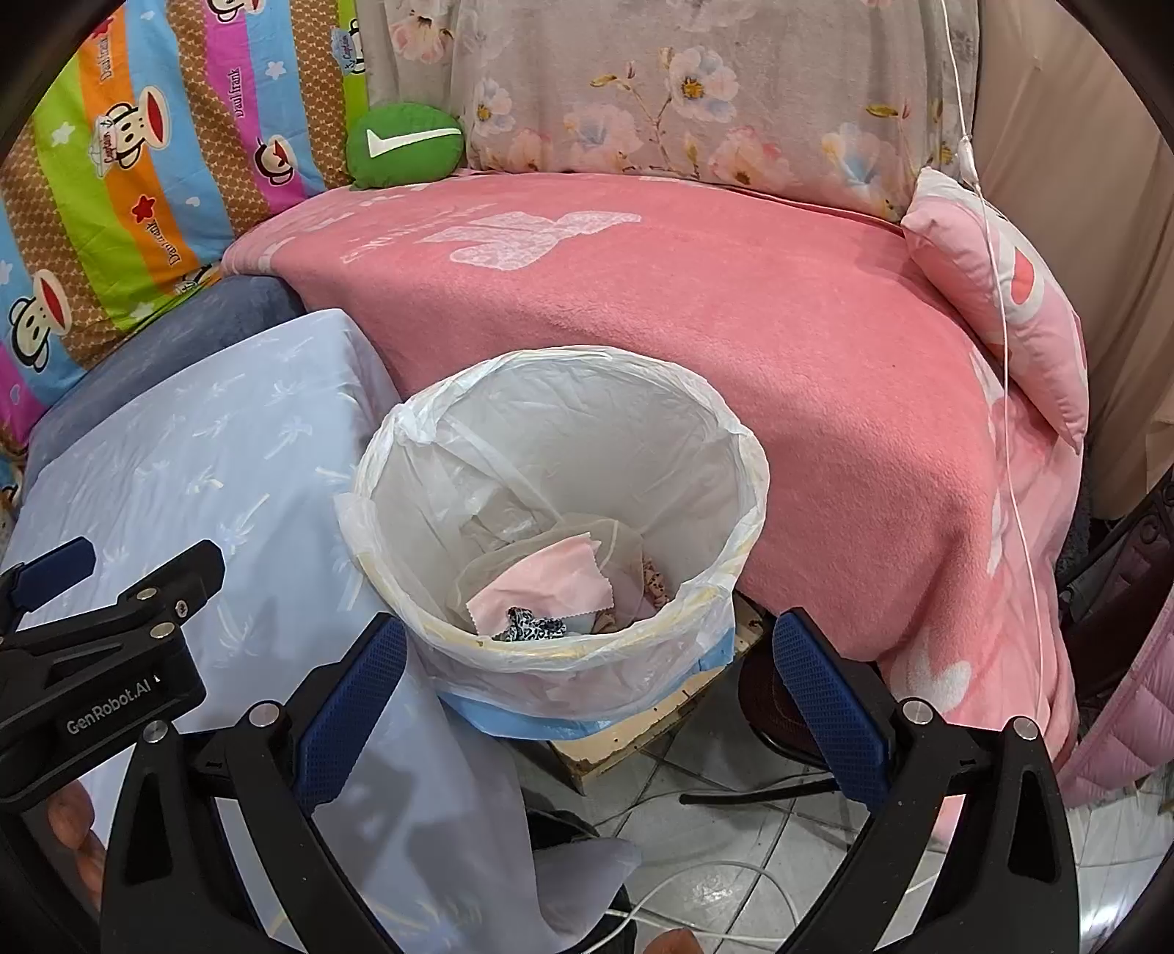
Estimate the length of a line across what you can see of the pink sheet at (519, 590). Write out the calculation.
True size ~ 11.8 cm
Edges: (467, 605), (599, 570)
Apparent size = sqrt((599 - 467)**2 + (605 - 570)**2) = 137 px
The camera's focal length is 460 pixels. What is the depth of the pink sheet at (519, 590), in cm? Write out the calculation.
Depth = focal length * true size / apparent size = 460 * 11.8 / 137 = 39.6 cm
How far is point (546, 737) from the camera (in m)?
0.240
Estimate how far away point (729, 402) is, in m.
0.312
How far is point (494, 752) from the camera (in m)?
0.237
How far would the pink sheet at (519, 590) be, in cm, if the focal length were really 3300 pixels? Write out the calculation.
Depth = focal length * true size / apparent size = 3300 * 11.8 / 137 = 284.2 cm
